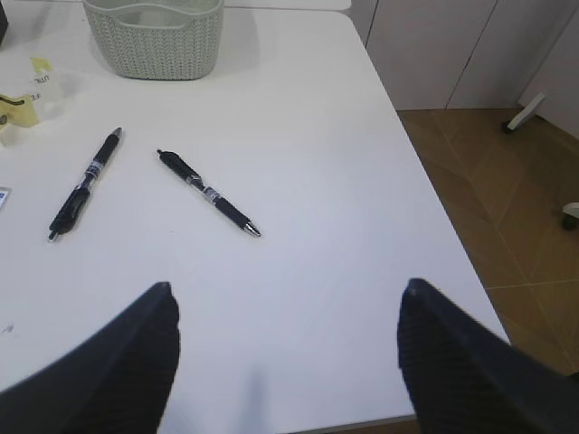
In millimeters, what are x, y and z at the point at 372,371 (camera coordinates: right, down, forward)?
(63, 132, 344)

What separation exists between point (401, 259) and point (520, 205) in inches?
46.13

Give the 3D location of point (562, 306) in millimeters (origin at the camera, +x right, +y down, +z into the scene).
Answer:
(714, 279, 1178)

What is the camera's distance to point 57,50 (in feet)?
1.838

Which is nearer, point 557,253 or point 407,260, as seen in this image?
point 407,260

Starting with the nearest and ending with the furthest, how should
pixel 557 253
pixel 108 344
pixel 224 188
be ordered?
pixel 108 344, pixel 224 188, pixel 557 253

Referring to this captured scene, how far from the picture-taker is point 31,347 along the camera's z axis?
12.79 inches

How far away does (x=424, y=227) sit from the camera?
44.4 centimetres

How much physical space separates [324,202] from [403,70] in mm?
1193

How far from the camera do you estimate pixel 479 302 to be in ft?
1.301

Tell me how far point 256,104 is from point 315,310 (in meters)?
0.273

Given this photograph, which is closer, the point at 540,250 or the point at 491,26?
the point at 540,250

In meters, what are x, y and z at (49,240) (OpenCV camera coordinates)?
(-0.207, 0.034, 0.384)

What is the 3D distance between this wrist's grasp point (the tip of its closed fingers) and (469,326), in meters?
0.048

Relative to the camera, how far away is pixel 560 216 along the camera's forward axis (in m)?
1.399

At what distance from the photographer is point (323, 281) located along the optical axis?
0.390 m

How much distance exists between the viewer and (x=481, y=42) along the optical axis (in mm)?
1454

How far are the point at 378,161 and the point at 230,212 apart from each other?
183 millimetres

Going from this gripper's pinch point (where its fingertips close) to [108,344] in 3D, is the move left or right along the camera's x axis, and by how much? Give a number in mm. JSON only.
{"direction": "left", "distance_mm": 34}

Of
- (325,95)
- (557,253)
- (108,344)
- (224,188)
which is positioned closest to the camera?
(108,344)

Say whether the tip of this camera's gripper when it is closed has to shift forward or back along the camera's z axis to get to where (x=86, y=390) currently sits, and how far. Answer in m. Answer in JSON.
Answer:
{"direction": "back", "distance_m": 0.050}

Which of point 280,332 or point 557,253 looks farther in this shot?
point 557,253

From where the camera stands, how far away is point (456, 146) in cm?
156.1

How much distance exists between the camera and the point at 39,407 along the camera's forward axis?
2.57 inches

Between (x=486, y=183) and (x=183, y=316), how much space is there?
52.37 inches

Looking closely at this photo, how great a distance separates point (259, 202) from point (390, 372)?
19.4 centimetres

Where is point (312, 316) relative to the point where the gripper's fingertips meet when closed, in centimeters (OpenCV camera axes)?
(1.9, 7.1, 24.7)
